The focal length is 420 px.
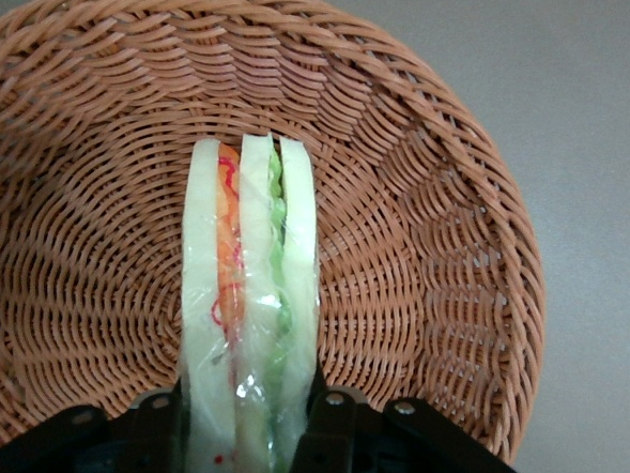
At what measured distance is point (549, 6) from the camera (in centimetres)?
21.3

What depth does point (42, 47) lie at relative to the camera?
0.154 m

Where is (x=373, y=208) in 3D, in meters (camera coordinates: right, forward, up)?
(0.029, 0.205, 0.014)

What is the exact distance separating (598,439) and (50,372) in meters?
0.313

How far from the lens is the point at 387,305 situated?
21.2cm

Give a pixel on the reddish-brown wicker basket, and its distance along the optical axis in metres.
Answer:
(416, 241), 0.209 metres

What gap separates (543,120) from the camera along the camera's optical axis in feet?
0.726

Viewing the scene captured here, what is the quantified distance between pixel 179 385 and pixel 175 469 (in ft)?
0.153

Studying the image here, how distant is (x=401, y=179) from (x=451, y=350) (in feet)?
0.285

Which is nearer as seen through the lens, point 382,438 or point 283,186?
point 382,438

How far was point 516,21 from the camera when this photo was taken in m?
0.213

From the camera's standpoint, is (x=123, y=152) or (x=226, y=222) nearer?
(x=226, y=222)

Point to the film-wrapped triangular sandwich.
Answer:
(249,309)

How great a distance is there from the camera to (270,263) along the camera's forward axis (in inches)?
5.68

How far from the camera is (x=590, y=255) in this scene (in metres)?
0.234

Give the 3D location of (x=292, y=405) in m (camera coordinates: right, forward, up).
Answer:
(-0.007, 0.129, -0.052)

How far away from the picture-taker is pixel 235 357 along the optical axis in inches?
5.12

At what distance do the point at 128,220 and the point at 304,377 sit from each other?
0.125 meters
